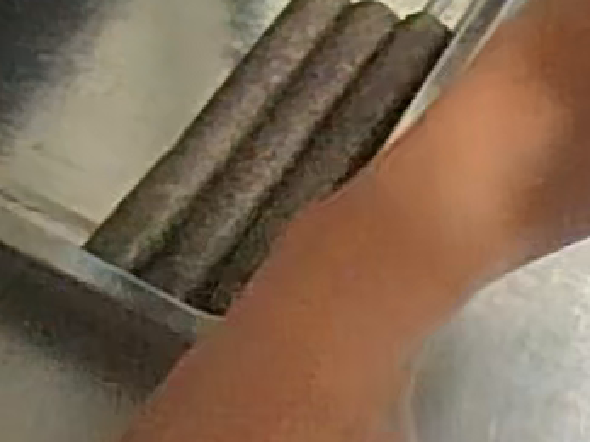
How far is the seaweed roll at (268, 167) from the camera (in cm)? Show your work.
Endpoints: (385, 5), (161, 290)
Physical size ≈ 17.3 cm
Apparent size = √((385 − 161)² + (290 − 5)²) = 362 px
Focal length ≈ 1170 px
Distance from the camera = focal length × physical size ÷ apparent size = 1170 × 17.3 ÷ 362 = 55.9 cm
